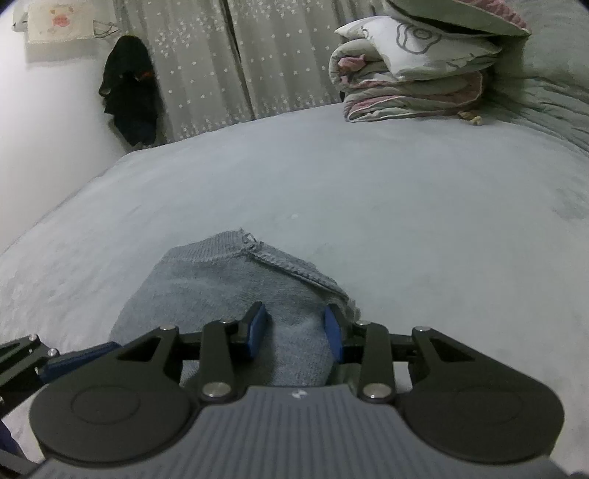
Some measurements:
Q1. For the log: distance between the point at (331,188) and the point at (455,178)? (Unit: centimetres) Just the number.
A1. 16.9

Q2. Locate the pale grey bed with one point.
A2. (368,191)

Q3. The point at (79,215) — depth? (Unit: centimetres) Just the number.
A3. 64.5

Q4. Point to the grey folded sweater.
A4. (228,290)

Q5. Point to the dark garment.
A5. (128,91)

